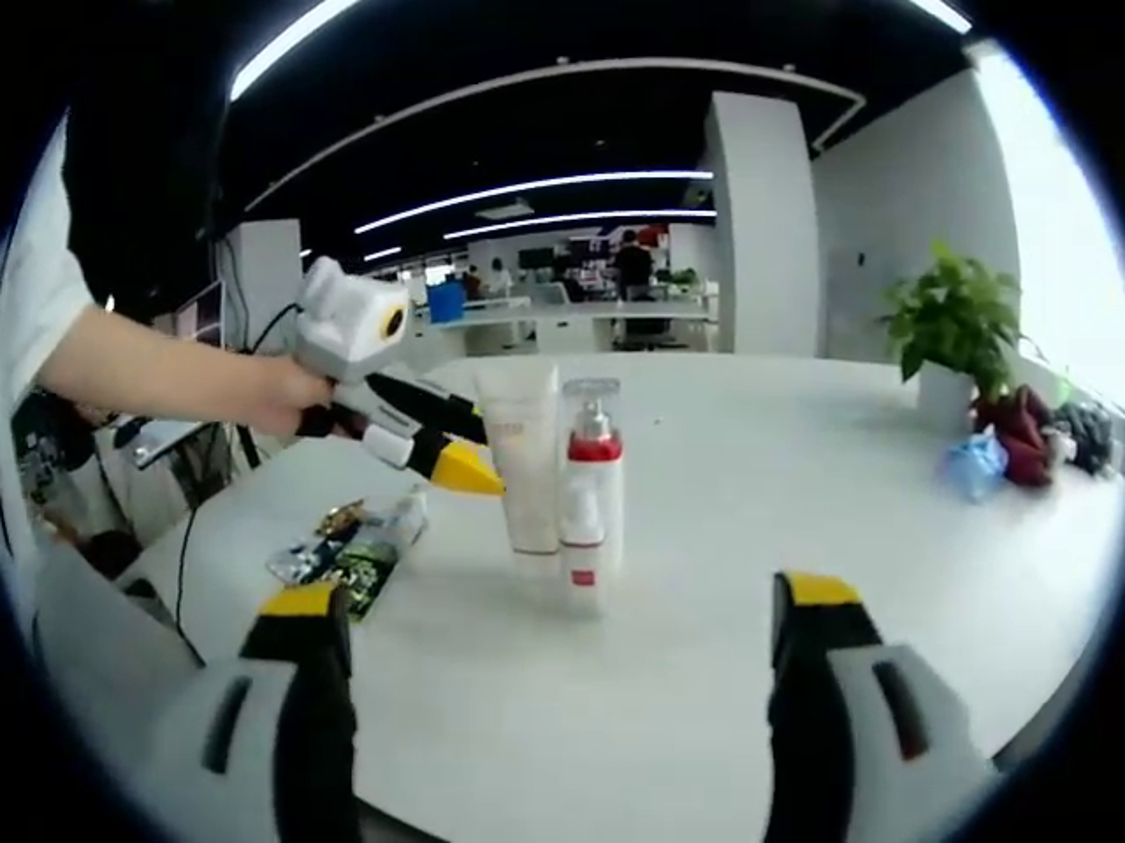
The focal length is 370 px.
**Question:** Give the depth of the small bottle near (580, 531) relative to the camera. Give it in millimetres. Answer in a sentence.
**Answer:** The camera sees the small bottle near (580, 531) at a depth of 218 mm.

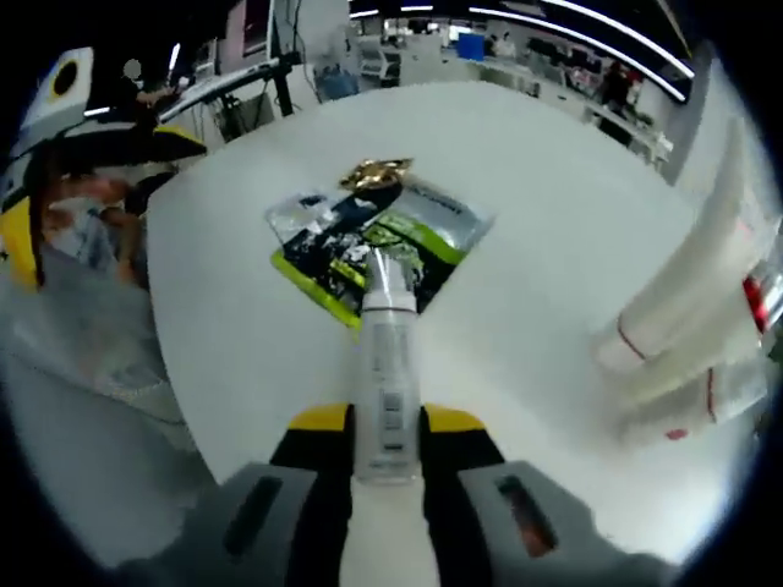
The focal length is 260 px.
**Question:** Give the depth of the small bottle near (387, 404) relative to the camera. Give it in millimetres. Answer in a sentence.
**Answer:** The camera sees the small bottle near (387, 404) at a depth of 97 mm.

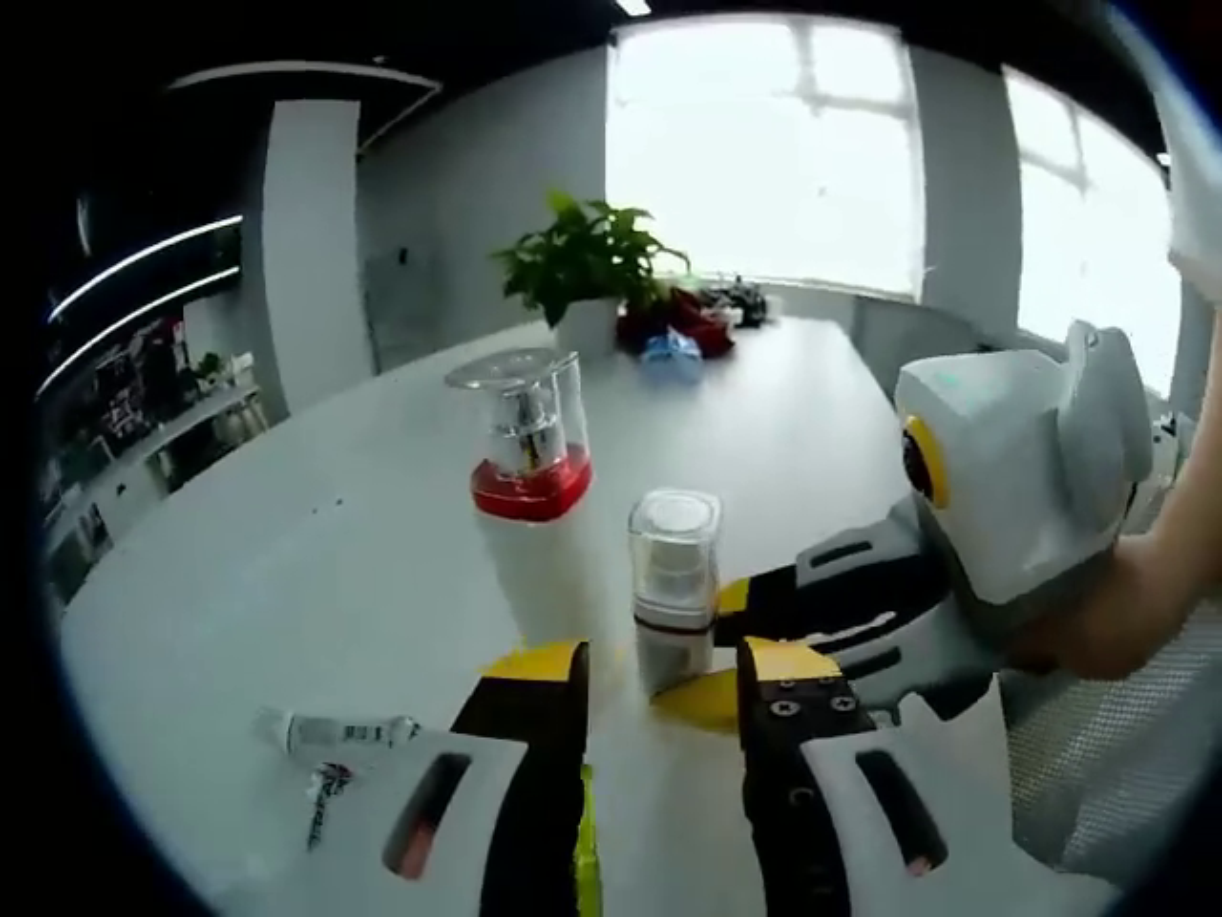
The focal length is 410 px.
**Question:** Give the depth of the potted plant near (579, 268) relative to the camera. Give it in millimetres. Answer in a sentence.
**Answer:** The camera sees the potted plant near (579, 268) at a depth of 676 mm.

